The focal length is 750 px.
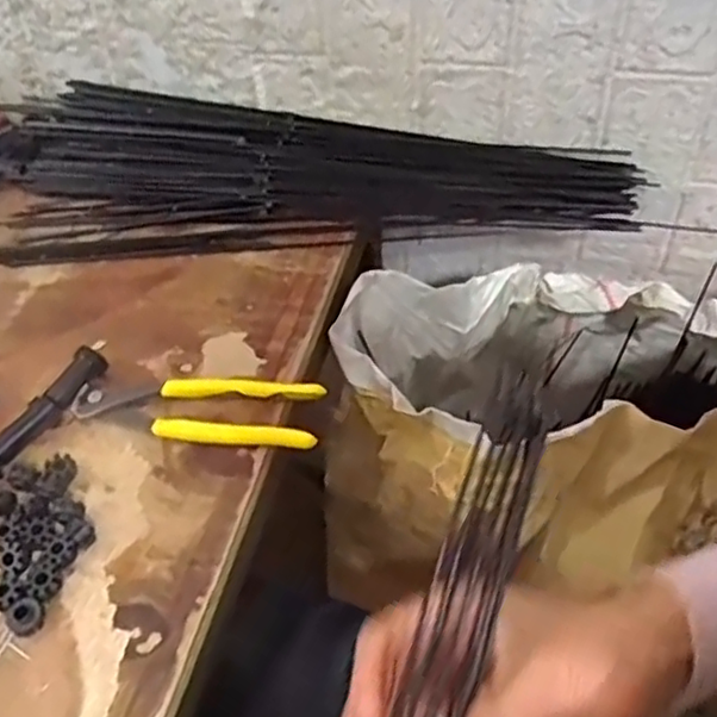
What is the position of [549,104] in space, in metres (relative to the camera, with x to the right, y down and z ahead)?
(0.155, -0.207, 0.607)

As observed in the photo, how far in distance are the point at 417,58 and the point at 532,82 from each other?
9.5 cm

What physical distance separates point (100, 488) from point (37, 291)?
0.200 m

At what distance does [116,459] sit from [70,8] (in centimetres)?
41.6

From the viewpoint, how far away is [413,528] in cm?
60.5

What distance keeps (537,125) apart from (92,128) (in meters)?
0.402

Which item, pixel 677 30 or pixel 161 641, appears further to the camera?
pixel 677 30

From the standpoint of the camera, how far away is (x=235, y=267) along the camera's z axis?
1.942ft

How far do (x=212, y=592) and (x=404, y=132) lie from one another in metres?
0.419

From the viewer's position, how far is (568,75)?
58.9cm

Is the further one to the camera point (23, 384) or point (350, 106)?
point (350, 106)

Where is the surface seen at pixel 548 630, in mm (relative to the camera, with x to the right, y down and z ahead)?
(78, 111, 314)

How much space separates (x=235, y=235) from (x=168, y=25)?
20.0cm

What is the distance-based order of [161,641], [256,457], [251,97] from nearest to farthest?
[161,641], [256,457], [251,97]

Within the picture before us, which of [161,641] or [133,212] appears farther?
[133,212]

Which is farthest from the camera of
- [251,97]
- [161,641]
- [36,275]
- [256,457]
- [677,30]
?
[251,97]

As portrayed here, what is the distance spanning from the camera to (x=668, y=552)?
1.910ft

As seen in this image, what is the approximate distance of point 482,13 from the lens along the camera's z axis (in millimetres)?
562

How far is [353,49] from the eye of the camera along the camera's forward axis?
24.28 inches

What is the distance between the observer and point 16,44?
68.5cm

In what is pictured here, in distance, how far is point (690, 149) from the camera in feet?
1.990

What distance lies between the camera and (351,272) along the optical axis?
612mm

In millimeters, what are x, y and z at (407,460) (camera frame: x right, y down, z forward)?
(38, 78, 580)
